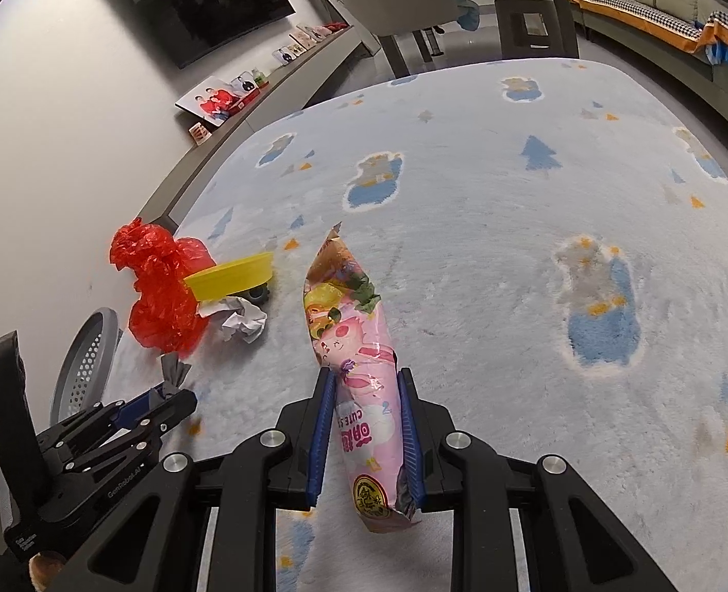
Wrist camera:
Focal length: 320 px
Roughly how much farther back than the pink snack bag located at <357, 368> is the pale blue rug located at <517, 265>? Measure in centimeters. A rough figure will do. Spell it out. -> six centimetres
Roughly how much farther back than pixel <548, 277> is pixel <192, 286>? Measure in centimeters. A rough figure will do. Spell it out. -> five centimetres
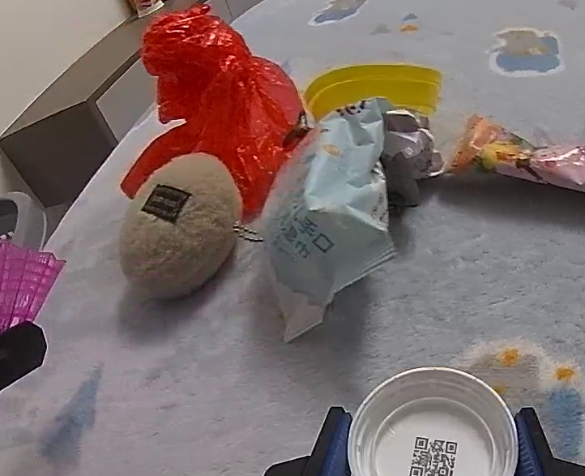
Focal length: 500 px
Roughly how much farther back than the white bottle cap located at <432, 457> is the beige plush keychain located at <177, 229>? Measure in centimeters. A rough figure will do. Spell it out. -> twelve centimetres
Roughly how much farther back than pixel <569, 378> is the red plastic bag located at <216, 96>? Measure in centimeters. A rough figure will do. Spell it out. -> twelve centimetres
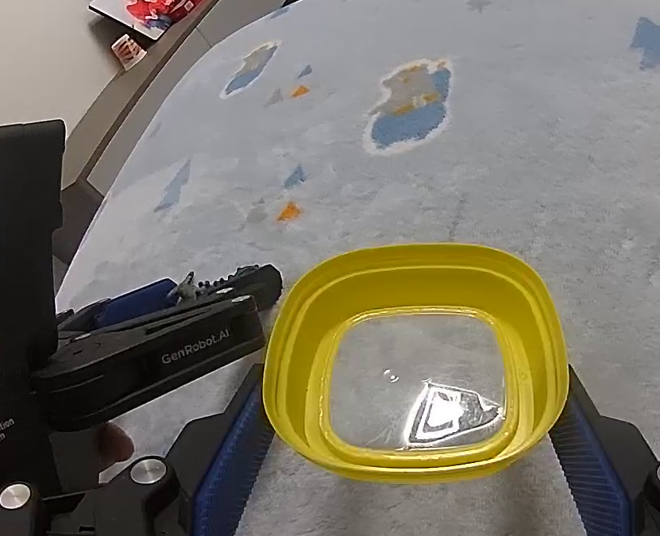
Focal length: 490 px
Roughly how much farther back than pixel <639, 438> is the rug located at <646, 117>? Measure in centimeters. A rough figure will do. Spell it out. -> ten centimetres
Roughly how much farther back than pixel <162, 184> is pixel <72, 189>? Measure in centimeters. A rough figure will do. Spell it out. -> forty-one centimetres
